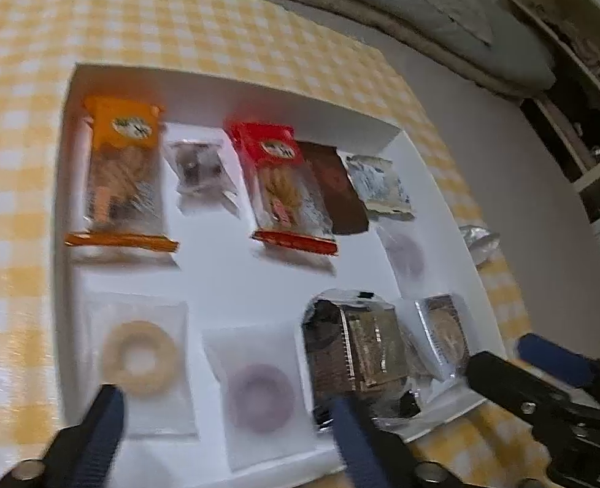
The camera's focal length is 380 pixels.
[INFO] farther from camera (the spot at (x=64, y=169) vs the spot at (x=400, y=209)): the spot at (x=400, y=209)
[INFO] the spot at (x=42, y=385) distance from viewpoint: 16.4cm
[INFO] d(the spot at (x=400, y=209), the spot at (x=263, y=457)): 26.2cm
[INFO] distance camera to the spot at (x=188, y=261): 24.9cm
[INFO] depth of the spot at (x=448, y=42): 89.0cm
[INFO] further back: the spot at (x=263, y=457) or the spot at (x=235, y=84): the spot at (x=235, y=84)
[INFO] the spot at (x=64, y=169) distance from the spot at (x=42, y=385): 13.2cm
